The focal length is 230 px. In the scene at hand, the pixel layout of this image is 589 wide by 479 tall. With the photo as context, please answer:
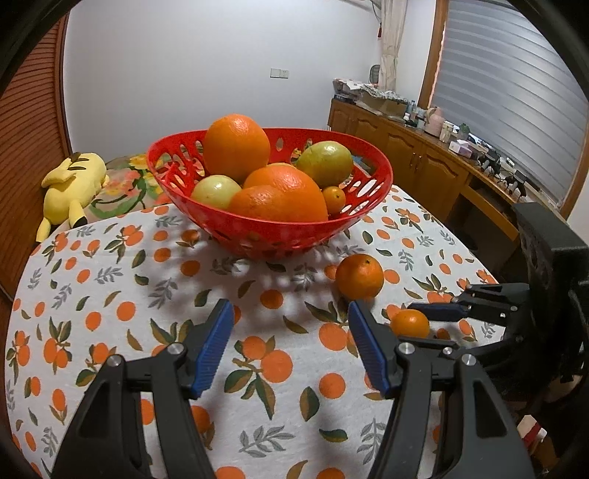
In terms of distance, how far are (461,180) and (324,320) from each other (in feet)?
4.374

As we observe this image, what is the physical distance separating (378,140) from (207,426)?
1.865m

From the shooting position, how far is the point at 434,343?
13.0cm

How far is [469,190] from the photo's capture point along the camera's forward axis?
976 millimetres

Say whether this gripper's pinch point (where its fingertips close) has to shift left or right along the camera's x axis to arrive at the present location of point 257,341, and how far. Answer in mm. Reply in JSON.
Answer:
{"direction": "left", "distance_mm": 27}

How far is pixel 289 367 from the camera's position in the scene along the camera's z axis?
152mm

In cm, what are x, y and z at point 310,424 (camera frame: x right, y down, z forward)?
(1.2, 12.4, 12.0)

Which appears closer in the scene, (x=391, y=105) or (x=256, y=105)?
(x=391, y=105)

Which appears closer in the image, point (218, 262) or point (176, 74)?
point (218, 262)

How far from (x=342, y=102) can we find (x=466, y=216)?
1474mm

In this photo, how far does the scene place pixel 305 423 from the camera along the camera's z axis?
0.120m

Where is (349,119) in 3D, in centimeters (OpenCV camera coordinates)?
(51.3, -112.9, 177.1)

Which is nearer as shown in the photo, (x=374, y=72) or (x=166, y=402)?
(x=166, y=402)

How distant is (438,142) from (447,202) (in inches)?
16.83

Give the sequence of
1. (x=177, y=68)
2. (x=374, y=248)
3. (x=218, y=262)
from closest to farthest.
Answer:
(x=218, y=262) < (x=374, y=248) < (x=177, y=68)

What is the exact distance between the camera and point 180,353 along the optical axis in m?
0.070

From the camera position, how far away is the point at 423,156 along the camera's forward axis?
48.12 inches

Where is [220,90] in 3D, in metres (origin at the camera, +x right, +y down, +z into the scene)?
(-0.604, -1.285, 1.504)

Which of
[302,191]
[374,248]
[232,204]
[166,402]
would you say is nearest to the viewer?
[166,402]

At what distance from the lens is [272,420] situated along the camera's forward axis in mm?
119

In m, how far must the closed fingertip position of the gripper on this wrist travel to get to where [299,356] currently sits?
0.059

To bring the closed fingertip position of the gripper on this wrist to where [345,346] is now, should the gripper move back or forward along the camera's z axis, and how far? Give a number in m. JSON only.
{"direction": "forward", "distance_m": 0.039}

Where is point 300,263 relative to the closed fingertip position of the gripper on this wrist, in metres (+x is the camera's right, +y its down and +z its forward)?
(0.008, -0.015, 0.102)

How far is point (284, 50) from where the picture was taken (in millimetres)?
1415

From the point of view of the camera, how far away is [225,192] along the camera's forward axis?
175mm

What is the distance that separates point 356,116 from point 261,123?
863 millimetres

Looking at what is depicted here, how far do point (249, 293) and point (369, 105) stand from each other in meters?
1.893
